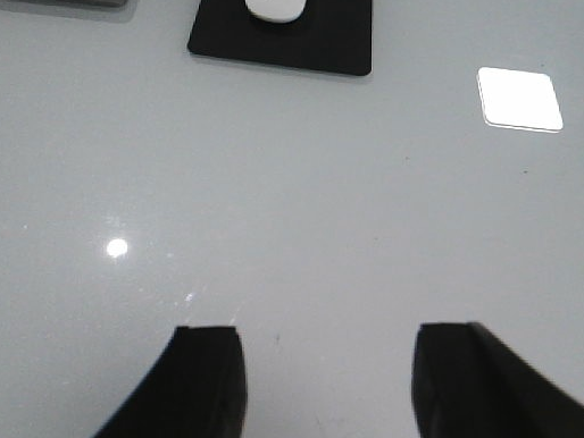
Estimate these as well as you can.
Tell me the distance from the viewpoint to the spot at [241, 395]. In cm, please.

roughly 10.5 cm

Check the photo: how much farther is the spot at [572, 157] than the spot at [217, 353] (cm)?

roughly 36.4 cm

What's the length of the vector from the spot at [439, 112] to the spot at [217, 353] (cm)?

roughly 42.2 cm

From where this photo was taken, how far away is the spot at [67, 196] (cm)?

roughly 40.3 cm

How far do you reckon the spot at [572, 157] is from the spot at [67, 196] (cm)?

roughly 40.0 cm

